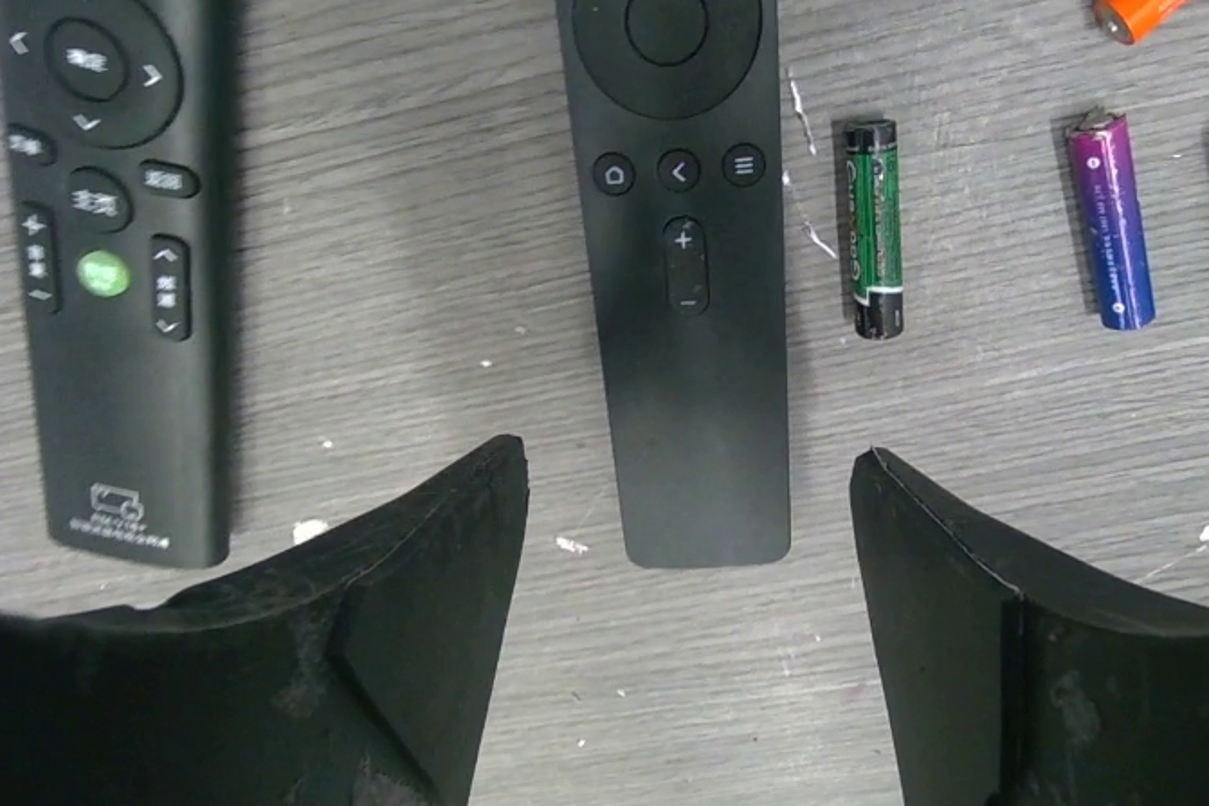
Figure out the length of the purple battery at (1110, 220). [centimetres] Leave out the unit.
4.4
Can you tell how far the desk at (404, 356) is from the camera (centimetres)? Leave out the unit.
17.3
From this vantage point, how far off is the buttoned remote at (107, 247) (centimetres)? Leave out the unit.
14.9
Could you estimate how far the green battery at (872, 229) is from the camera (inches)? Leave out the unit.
6.0
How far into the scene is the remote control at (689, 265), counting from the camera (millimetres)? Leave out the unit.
150
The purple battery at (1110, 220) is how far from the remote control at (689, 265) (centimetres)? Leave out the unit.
8.2
